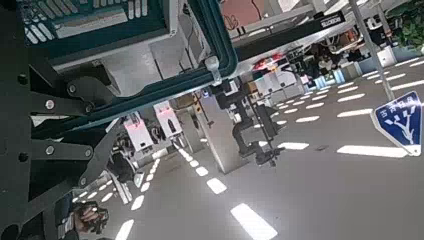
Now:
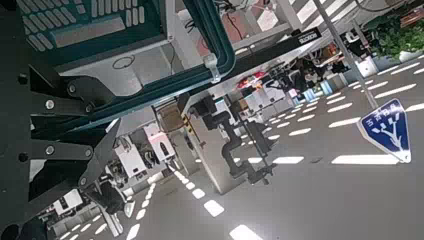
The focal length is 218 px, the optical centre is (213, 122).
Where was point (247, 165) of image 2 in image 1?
[256, 146]
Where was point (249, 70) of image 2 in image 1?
[266, 52]
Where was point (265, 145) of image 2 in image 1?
[272, 129]
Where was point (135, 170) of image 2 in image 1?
[142, 144]
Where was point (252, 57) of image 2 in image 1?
[269, 40]
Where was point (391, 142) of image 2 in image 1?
[403, 135]
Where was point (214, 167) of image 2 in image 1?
[219, 147]
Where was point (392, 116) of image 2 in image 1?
[407, 109]
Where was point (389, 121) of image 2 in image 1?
[404, 114]
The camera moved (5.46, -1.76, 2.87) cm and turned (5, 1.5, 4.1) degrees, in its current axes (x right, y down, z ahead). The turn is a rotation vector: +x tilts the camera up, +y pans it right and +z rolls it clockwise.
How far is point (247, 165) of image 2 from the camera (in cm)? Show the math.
Same point in image 1: (256, 146)
Lens distortion: small
Corrected for the turn = (256, 146) rotated by (-5, -1.5, -4.1) degrees = (253, 162)
Parallax in x = 253 − 247 = 6 px, too small to triangulate
Depth ≈ 181.5 cm
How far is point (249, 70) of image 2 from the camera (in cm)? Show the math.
Same point in image 1: (266, 52)
Lens distortion: small
Corrected for the turn = (266, 52) rotated by (-5, -1.5, -4.1) degrees = (254, 70)
Parallax in x = 254 − 249 = 5 px, too small to triangulate
Depth ≈ 158.0 cm
